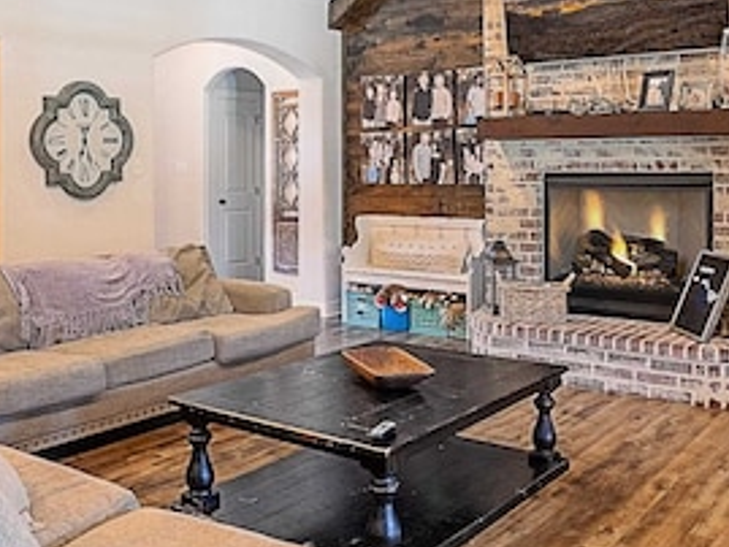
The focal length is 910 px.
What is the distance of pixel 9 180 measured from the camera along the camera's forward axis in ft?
17.3

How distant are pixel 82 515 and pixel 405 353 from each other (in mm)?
1736

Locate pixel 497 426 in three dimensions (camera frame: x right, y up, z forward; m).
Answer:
(0.65, -0.73, 4.53)

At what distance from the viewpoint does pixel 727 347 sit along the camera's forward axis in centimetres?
497

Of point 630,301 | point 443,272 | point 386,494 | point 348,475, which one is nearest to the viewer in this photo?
point 386,494

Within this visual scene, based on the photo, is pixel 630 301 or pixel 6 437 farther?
pixel 630 301

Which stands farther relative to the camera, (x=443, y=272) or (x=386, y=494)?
(x=443, y=272)

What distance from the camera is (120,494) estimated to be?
2.51 meters

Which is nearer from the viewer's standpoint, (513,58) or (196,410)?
(196,410)

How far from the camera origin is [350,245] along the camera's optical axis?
7760 millimetres

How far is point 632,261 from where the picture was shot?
577 cm

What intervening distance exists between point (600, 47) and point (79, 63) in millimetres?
3277

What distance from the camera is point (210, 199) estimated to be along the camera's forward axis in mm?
8810

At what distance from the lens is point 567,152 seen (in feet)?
19.5

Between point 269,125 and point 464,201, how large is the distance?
226 cm

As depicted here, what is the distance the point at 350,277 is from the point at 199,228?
2086 millimetres

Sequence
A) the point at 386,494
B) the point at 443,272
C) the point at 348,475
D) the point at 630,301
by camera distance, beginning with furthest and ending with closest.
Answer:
the point at 443,272 > the point at 630,301 > the point at 348,475 > the point at 386,494

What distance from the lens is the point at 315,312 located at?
17.2ft

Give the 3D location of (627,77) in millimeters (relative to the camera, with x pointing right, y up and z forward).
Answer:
(1667, 1251, 5646)

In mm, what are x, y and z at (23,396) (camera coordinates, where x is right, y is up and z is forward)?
(-1405, -496, 3810)

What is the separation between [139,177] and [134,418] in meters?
2.14

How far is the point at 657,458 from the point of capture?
4125mm

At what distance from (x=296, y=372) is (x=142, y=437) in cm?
116
